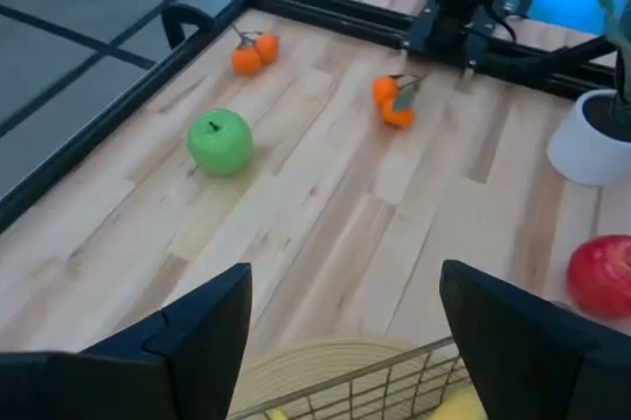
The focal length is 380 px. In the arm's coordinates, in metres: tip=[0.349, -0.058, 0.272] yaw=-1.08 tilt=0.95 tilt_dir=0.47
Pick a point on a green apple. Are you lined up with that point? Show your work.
Green apple: at (219, 135)
Spot straight below the gripper: (316, 409)
Error right in the image ≈ -0.114 m
Error up in the image ≈ 0.277 m
Image right, in the arm's axes = (cos(yaw), sin(yaw)) = (cos(-1.08), sin(-1.08)) = (0.471, -0.882)
Image up, in the arm's axes = (-sin(yaw), cos(yaw)) = (0.882, 0.471)
Move = error right × image right + error up × image up = -0.114 × (0.471, -0.882) + 0.277 × (0.882, 0.471) = (0.191, 0.231) m
New position = tip + move = (0.349, -0.058) + (0.191, 0.231) = (0.540, 0.173) m
Distance to move = √(0.191² + 0.231²) = 0.300 m
Lined up (within 0.02 m)? 0.300 ≥ 0.02, so no
